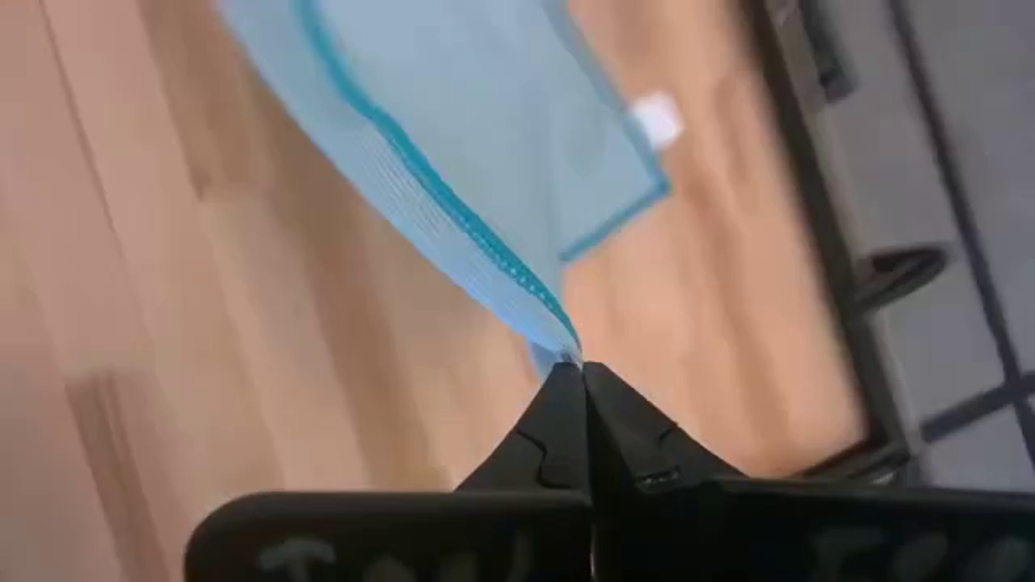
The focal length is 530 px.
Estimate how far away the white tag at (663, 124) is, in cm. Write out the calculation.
Real size ≈ 3.9 cm
Opposite edges: (645, 95), (674, 141)
Apparent size = √((674 − 645)² + (141 − 95)²) = 54 px
Depth = focal length × real size ÷ apparent size = 530 × 3.9 ÷ 54 = 38.3 cm
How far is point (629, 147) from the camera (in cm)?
37.0
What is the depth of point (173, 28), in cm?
30.5
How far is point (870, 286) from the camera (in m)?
0.389
